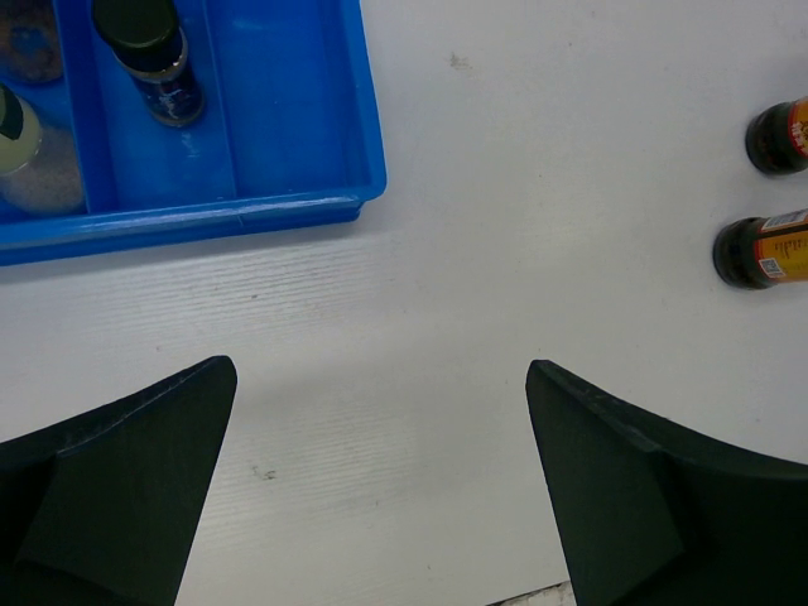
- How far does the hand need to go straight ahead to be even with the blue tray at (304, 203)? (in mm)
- Estimated 148 millimeters.
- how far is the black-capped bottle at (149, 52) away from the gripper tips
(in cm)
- The fingertips are 22.0 centimeters from the black-capped bottle at (149, 52).
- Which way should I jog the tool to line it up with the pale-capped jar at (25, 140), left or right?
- Left!
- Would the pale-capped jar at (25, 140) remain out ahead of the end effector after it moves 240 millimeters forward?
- nope
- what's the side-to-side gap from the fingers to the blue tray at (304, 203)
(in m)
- My estimate is 0.050 meters to the left.
